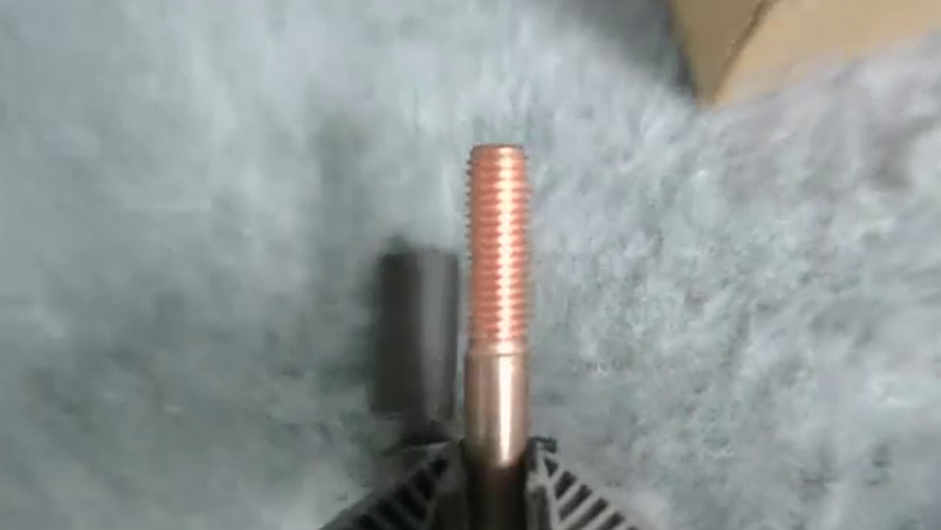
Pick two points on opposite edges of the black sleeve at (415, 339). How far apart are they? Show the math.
True span ~ 4.3 cm
Edge pixels: (413, 441), (418, 247)
Span in the image = sqrt((418 - 413)**2 + (441 - 247)**2) = 194 px
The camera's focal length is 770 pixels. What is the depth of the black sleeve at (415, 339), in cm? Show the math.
Distance = focal length * true span / span in the image = 770 * 4.3 / 194 = 17.1 cm
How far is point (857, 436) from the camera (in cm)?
16.4
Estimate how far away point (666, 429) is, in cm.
16.8
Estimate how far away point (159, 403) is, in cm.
17.7
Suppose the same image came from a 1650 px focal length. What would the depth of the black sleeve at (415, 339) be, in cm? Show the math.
Distance = focal length * true span / span in the image = 1650 * 4.3 / 194 = 36.6 cm
